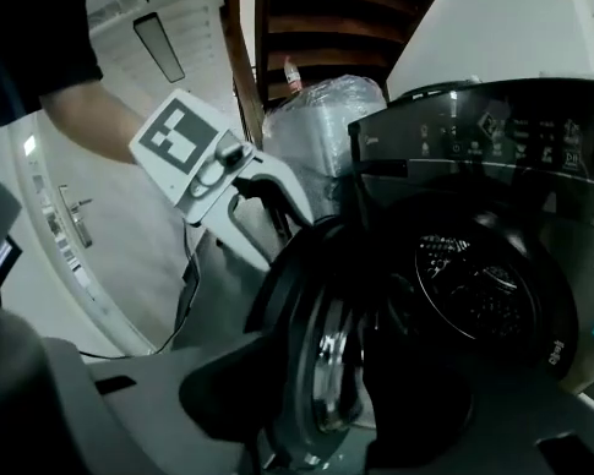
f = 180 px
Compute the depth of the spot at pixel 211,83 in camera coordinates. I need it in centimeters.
It's roughly 265.6 cm from the lens.
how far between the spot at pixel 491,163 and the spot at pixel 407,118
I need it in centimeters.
It comes to 15.1 cm.
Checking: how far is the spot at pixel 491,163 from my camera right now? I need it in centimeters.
Roughly 13.4 cm.
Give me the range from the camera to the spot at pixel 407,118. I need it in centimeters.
23.1 cm from the camera.
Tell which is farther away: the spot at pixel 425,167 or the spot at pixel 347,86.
I think the spot at pixel 347,86.
